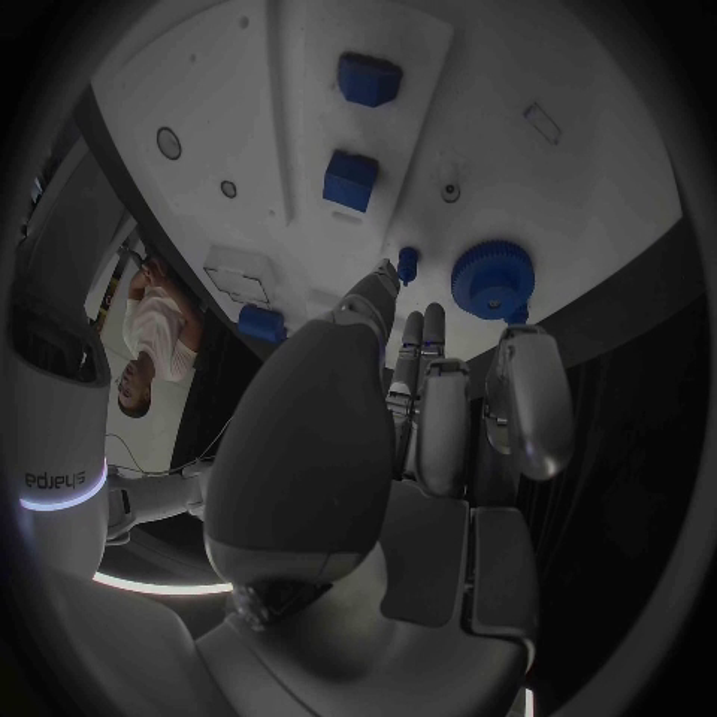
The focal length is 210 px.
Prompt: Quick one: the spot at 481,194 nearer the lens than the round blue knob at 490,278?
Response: Yes.

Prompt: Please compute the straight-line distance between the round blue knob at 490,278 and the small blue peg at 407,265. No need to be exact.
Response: 6 centimetres.

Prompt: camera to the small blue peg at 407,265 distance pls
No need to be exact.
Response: 13 centimetres.

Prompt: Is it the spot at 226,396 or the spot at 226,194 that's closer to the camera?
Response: The spot at 226,194.

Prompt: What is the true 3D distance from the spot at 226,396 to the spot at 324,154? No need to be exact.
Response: 138 centimetres.

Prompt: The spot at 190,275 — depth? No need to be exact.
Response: 23 centimetres.

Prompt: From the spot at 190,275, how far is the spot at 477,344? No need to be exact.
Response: 40 centimetres.

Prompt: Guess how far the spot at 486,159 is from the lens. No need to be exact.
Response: 7 centimetres.

